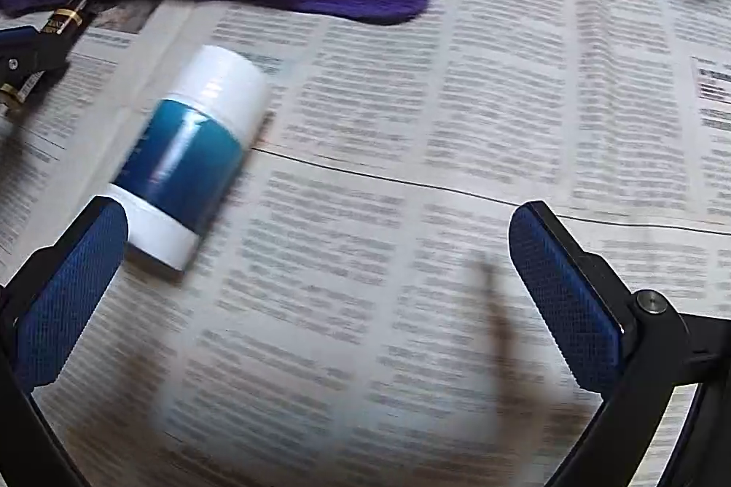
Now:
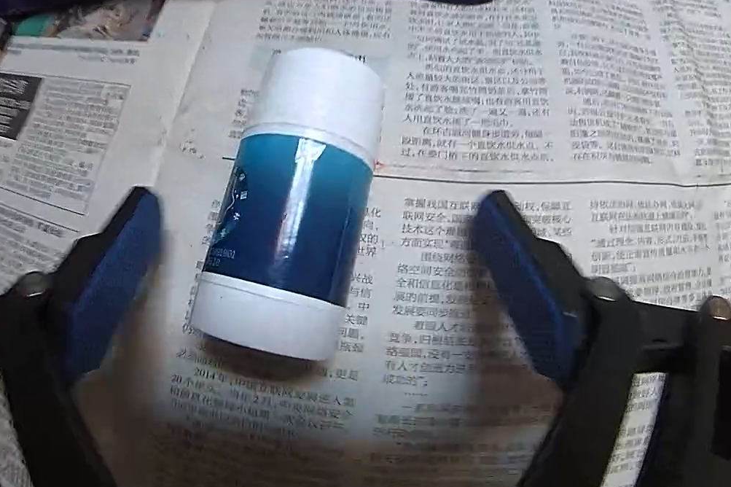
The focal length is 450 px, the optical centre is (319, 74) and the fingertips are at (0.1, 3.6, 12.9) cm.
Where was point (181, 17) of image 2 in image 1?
[165, 18]
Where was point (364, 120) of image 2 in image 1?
[242, 104]
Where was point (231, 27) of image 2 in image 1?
[196, 28]
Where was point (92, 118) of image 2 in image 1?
[88, 84]
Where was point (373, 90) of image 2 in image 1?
[256, 83]
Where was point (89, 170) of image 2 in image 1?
[76, 120]
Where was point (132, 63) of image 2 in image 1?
[124, 48]
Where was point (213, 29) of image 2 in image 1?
[184, 29]
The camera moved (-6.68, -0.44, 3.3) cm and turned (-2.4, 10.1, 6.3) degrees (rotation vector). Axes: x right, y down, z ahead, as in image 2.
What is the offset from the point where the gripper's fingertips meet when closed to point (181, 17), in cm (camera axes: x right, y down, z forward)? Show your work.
Same point in image 1: (165, 18)
Lens distortion: small
Without the rotation = (165, 18) rotated by (2.4, -10.1, -6.3) degrees = (62, 17)
Disparity in x = 62 − 181 = -119 px
Pixels from centre = 62 − 319 = -257 px
Depth = (focal length × move right − pixels from centre × move ahead) / disparity = (450 × (-6.68) − (-257) × 3.3) / (-119) = (-3006 − (-848.1)) / (-119) = -2157.9 / (-119) = 18.1 cm
Right of the camera ≈ -5.8 cm
Down from the camera ≈ -2.4 cm
Offset = (right, down, depth) − fingertips = (-5.8, -2.4, 18.1) − (0.1, 3.6, 12.9) = (-5.9, -6.0, 5.2) cm
Would closing now pinch that exact spot? no
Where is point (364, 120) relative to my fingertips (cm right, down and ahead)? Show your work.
Same point in image 1: (242, 104)
Lens distortion: small
Without the rotation = (242, 104) rotated by (2.4, -10.1, -6.3) degrees = (160, 99)
Disparity in x = 160 − 364 = -204 px
Pixels from centre = 160 − 319 = -159 px
Depth = (focal length × move right − pixels from centre × move ahead) / disparity = (450 × (-6.68) − (-159) × 3.3) / (-204) = (-3006 − (-524.7)) / (-204) = -2481.3 / (-204) = 12.2 cm
Right of the camera = (x − centre x) × depth / focal length = (364 − 319) × 12.2 / 450 = 1.2 cm
Down from the camera = (y − centre y) × depth / focal length = (120 − 74) × 12.2 / 450 = 1.2 cm
Offset = (right, down, depth) − fingertips = (1.2, 1.2, 12.2) − (0.1, 3.6, 12.9) = (1.1, -2.4, -0.7) cm
Would closing now pinch that exact spot? no
